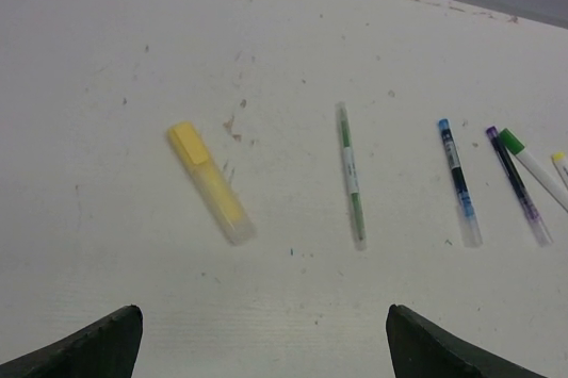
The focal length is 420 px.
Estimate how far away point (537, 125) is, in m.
0.484
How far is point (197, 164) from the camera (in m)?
0.349
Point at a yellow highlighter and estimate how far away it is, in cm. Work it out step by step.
Pixel: (215, 191)
Endpoints: (175, 124), (245, 240)
Span in pixels = sqrt((245 - 175)**2 + (240 - 124)**2) = 135 px
Physical span ~ 11.7 cm
Distance = focal length * physical span / span in pixels = 420 * 11.7 / 135 = 36.4 cm
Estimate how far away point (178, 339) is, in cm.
31.9
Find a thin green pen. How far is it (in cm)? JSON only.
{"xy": [347, 154], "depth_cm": 40.1}
